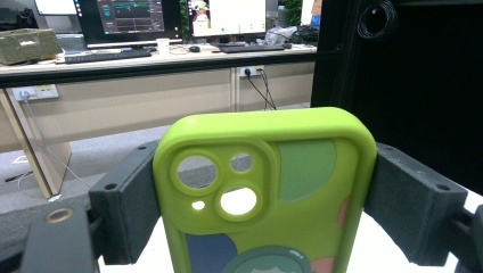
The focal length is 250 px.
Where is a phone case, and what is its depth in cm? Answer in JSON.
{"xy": [262, 208], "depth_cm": 8.3}
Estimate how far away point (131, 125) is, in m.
1.55
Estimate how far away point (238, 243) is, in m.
0.09
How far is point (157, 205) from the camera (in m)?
0.09
